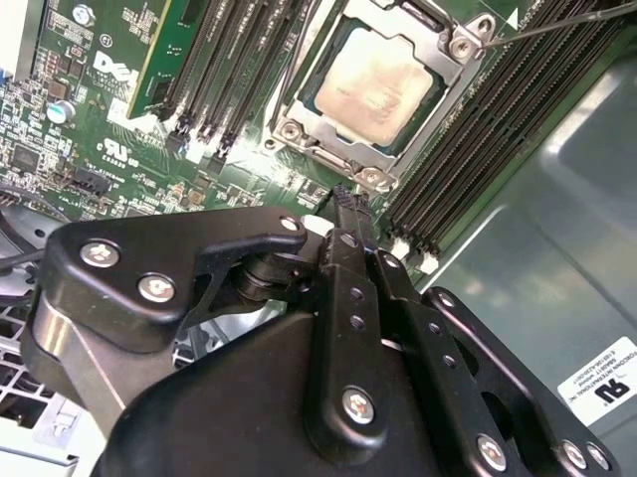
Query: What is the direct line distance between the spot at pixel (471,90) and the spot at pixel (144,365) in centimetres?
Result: The distance is about 17.9 centimeters.
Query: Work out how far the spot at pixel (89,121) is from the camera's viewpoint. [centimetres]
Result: Approximately 18.6 centimeters.
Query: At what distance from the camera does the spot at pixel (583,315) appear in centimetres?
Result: The depth is 14.5 centimeters.
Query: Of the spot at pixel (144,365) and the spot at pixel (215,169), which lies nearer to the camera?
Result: The spot at pixel (144,365) sits closer.
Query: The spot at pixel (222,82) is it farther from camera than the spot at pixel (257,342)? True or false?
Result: true
